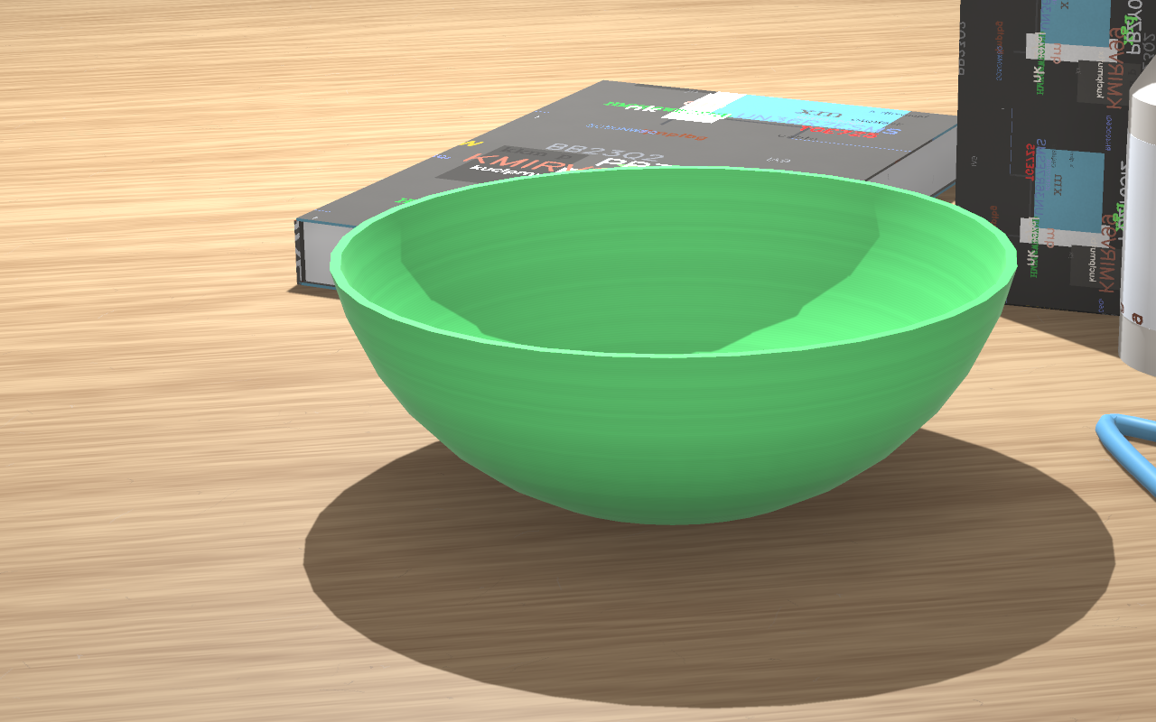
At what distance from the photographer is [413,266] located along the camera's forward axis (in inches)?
35.02

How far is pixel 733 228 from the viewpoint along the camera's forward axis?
927mm

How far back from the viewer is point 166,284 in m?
1.048

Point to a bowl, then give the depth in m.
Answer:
(674, 297), 0.925 m

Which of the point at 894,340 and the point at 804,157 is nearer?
the point at 894,340

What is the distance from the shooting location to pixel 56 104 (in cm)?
131.5

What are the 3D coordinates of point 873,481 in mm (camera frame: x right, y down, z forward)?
(84, 34, 852)

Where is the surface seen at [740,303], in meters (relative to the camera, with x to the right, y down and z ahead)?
(0.050, -0.018, 0.921)

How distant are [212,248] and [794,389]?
1.259 feet

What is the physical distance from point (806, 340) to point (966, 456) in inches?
2.62

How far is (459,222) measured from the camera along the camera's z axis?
0.907 meters

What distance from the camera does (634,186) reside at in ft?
3.051

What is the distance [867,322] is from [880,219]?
3.2cm

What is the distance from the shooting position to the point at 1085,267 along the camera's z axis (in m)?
0.996

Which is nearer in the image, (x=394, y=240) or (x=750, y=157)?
(x=394, y=240)

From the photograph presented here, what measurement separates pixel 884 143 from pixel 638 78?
240 millimetres

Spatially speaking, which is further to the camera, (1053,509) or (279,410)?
(279,410)

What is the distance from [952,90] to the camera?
51.75 inches
